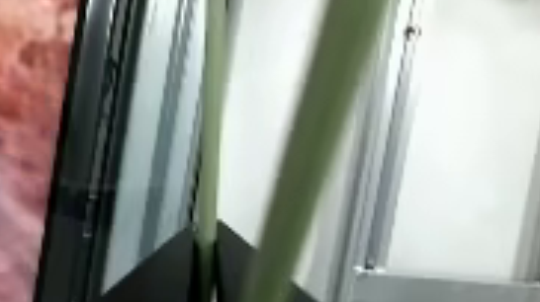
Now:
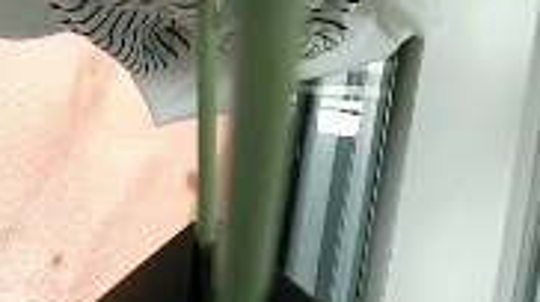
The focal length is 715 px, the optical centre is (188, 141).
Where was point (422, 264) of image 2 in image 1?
[278, 10]
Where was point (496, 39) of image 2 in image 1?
out of view
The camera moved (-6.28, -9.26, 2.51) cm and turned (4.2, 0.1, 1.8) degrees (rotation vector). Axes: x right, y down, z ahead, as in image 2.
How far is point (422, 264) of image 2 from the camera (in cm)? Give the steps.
Same point in image 1: (278, 10)
Lens distortion: small
With the camera's turn undone = (278, 10) rotated by (-4.2, -0.1, -1.8) degrees = (272, 61)
Parallax in y = 61 - 264 = -203 px
Pixels from centre = 61 - 141 = -80 px
Depth = (focal length * move down - pixels from centre * move ahead) / parallax = (715 * (-9.26) - (-80) * 2.51) / (-203) = (-6620.9 - (-200.8)) / (-203) = -6420.1 / (-203) = 31.6 cm
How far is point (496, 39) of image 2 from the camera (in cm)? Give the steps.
Same point in image 1: out of view, so can't triangulate
Estimated depth ≈ 31.6 cm
